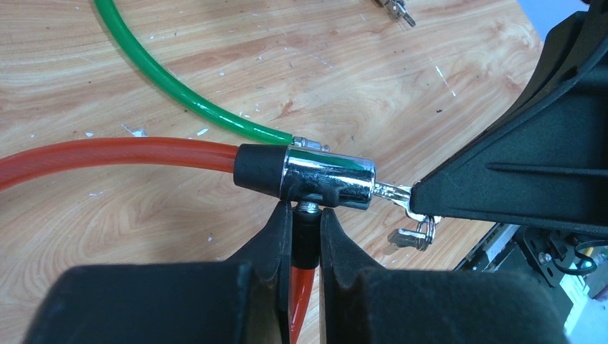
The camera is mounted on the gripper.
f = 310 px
[INFO] pixel (x=213, y=258) or pixel (x=103, y=145) in front: Pixel (x=103, y=145)
[INFO] depth excess of pixel (x=279, y=41) over pixel (x=148, y=207): 83 mm
[INFO] direct distance pixel (x=122, y=54)–pixel (x=148, y=207): 113 mm
[INFO] estimated 3D distance, pixel (x=19, y=163) to pixel (x=103, y=145): 36 mm
[INFO] pixel (x=454, y=20)/pixel (x=19, y=163) farther from lens: Pixel (x=454, y=20)
[INFO] Distance (pixel (x=213, y=258), pixel (x=279, y=41)): 197 mm
